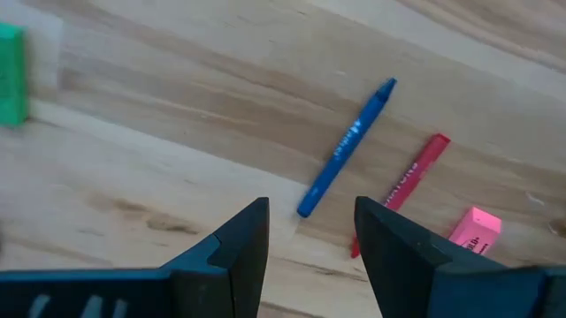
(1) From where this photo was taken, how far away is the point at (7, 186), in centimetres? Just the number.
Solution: 16.1
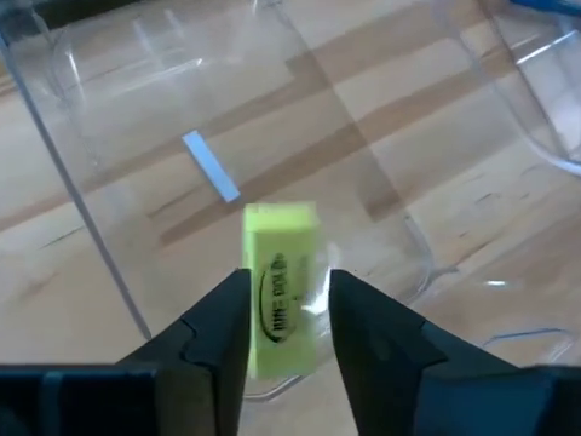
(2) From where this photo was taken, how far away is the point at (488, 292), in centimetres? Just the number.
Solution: 25.0
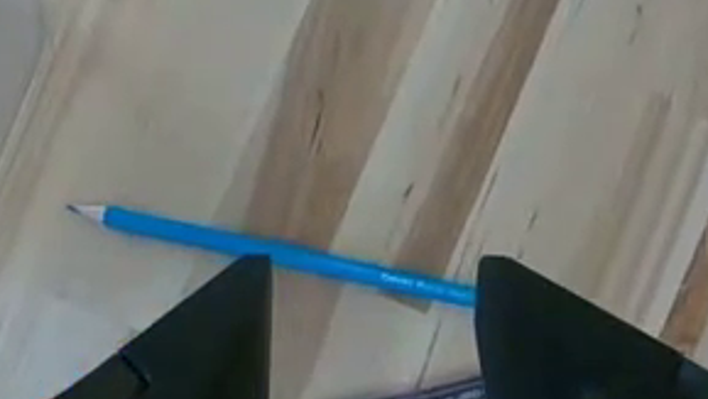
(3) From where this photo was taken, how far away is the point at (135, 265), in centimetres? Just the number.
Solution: 29.6
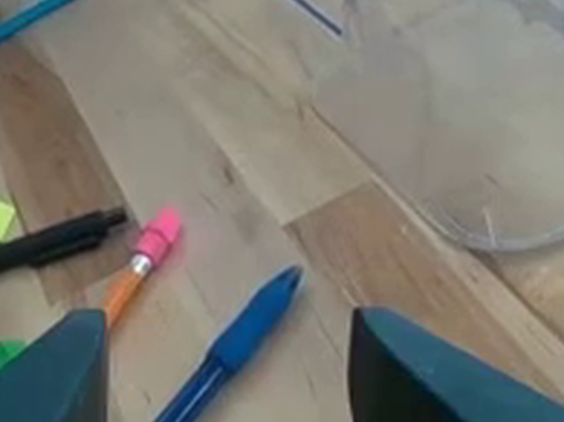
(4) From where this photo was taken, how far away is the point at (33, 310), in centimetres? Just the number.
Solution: 33.7
